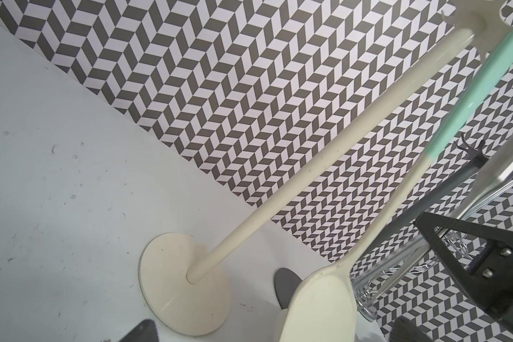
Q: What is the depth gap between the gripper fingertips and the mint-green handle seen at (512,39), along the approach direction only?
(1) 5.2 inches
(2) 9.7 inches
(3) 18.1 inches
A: (1)
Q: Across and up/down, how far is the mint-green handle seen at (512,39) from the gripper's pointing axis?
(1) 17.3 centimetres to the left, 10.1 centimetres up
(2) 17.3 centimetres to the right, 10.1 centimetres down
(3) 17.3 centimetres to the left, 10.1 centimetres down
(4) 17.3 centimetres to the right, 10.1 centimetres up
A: (4)
